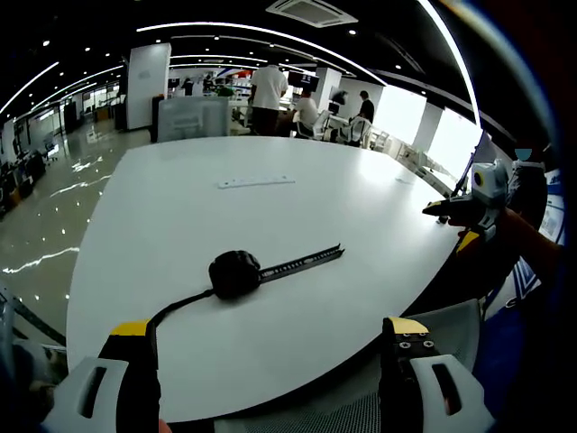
The actual distance between the point at x=198, y=116 and the point at x=408, y=142 is close to 5.30 meters.
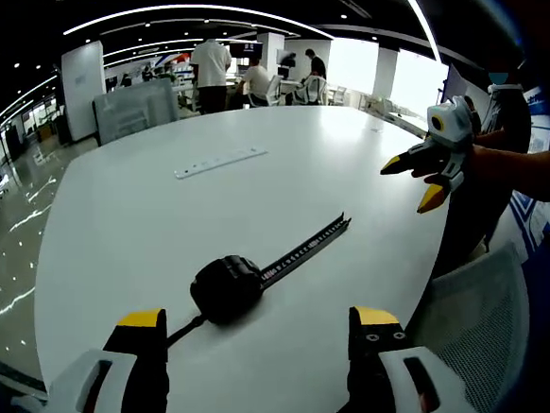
The actual distance between the point at x=111, y=133 and the point at x=331, y=158 is close to 1.06 meters.
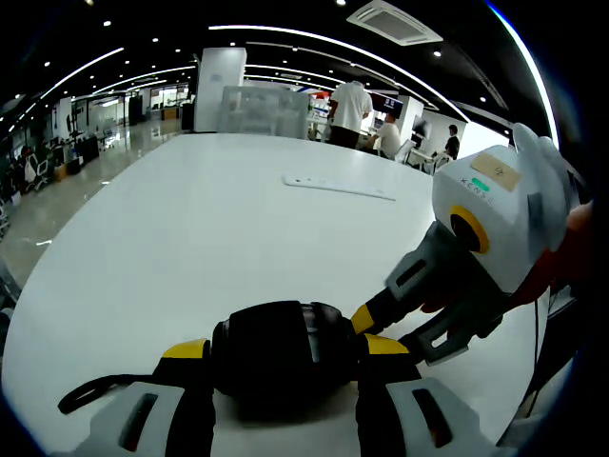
The actual distance between the point at x=152, y=139 and the point at x=314, y=285 is close to 4.85 meters.
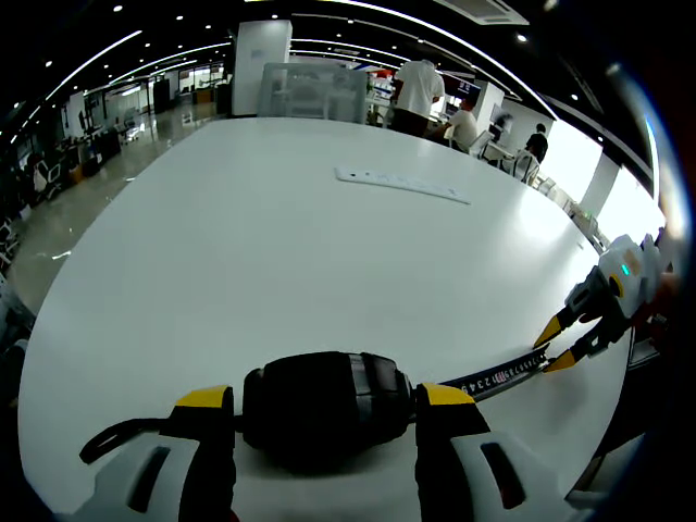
The actual distance between the point at x=289, y=251 and the point at x=288, y=226 is close to 0.04 meters.
